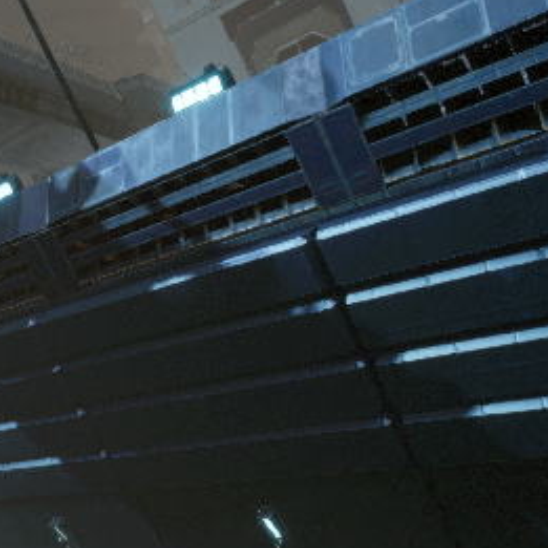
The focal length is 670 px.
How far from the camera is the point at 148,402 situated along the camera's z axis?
11.7m

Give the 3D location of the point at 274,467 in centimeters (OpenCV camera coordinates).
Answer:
(2, 297, 1088)

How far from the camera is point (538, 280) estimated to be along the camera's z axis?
755cm

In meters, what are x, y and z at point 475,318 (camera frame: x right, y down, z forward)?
(2.43, 0.50, 8.12)

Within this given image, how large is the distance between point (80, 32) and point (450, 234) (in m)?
46.8

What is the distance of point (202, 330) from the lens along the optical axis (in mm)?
10415

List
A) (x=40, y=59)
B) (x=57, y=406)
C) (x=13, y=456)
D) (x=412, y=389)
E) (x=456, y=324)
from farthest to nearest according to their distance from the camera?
(x=40, y=59) > (x=13, y=456) > (x=57, y=406) > (x=412, y=389) > (x=456, y=324)

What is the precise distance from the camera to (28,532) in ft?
51.9

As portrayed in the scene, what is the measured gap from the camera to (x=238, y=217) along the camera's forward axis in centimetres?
987

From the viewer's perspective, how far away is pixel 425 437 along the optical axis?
9.26 m

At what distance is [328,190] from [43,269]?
5.94 meters

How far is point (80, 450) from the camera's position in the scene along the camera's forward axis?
13.2 metres

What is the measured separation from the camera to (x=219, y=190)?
9801mm

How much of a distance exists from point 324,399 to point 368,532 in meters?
2.56

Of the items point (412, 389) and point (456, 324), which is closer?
point (456, 324)

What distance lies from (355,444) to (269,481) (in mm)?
2182

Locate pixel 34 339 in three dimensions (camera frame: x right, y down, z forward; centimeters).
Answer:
(-428, 111, 1232)

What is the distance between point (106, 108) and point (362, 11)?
37.9ft

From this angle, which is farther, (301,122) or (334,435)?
(334,435)

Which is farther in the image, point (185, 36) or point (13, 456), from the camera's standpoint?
point (185, 36)

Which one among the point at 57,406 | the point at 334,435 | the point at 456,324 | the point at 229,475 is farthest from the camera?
the point at 57,406

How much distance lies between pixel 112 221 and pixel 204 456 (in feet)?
13.7

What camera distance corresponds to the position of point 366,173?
8389mm
